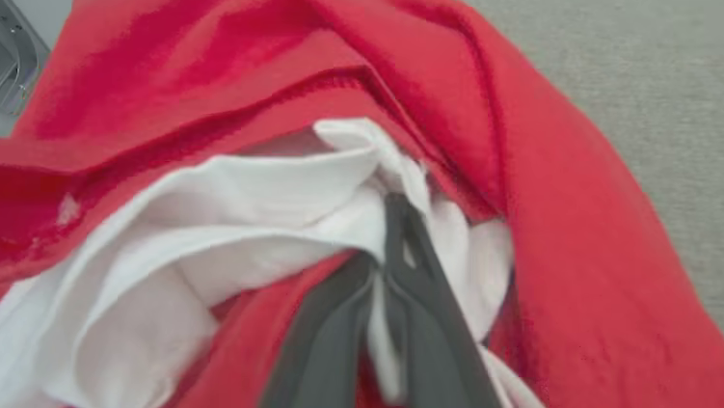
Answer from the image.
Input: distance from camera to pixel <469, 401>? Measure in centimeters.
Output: 6.2 centimeters.
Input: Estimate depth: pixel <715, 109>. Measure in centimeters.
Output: 17.4 centimeters.
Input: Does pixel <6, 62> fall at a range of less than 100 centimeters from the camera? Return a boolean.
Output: True
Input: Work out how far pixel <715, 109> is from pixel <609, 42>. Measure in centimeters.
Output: 5.2 centimeters.
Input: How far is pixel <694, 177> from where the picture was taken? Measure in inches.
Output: 6.2 inches.
